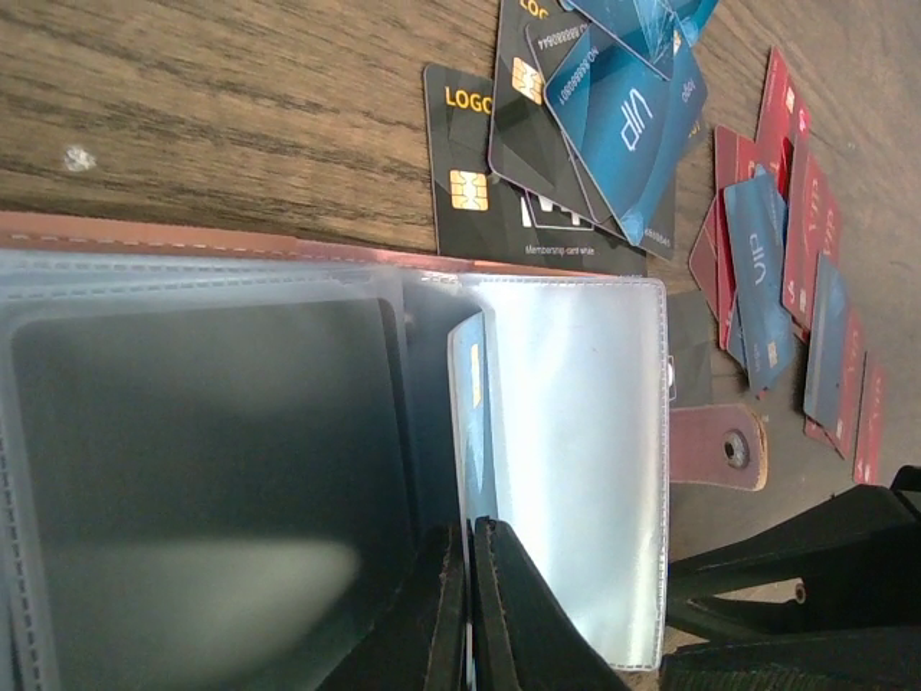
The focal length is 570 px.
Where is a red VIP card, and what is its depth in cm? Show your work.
Position in the image: (813, 229)
Edge pixels: (807, 332), (817, 163)
Apparent size = sqrt((817 - 807)^2 + (332 - 163)^2) = 169 px
Real size: about 8.9 cm
Depth = focal length * real size / apparent size = 570 * 8.9 / 169 = 30.0 cm
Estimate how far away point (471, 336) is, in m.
0.11
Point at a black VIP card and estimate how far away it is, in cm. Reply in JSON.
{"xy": [481, 223], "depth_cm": 13.0}
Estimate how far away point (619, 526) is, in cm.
13.9
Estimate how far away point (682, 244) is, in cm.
19.6
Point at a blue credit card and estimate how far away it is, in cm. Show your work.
Position in the image: (756, 216)
Edge pixels: (751, 178), (776, 380)
Apparent size = sqrt((776 - 751)^2 + (380 - 178)^2) = 204 px
Real size: about 8.7 cm
Depth = focal length * real size / apparent size = 570 * 8.7 / 204 = 24.3 cm
